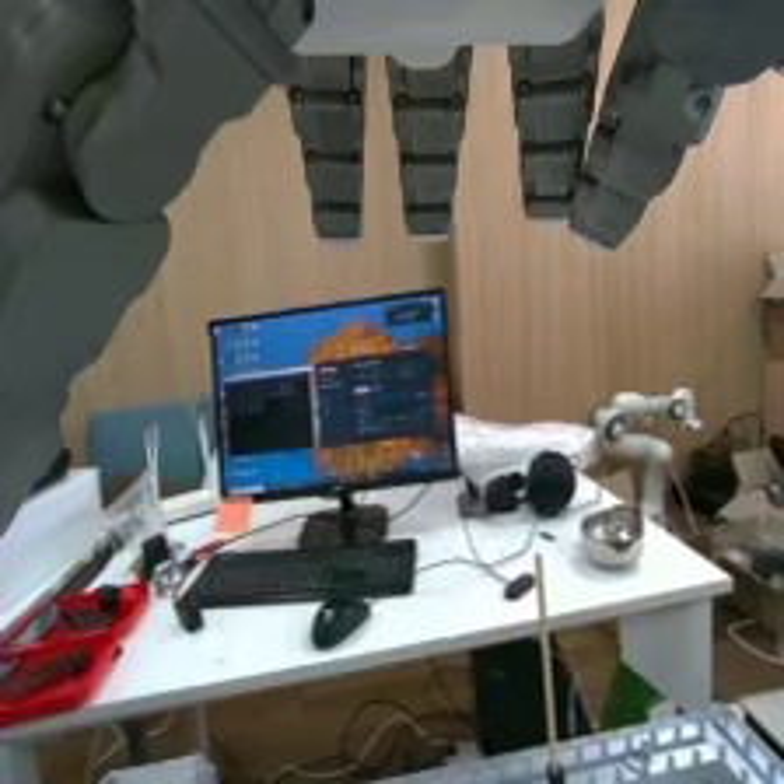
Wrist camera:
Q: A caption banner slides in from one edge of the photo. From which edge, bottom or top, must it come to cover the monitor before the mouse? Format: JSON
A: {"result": "top"}
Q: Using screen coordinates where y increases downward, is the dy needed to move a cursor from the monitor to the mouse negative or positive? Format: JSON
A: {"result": "positive"}
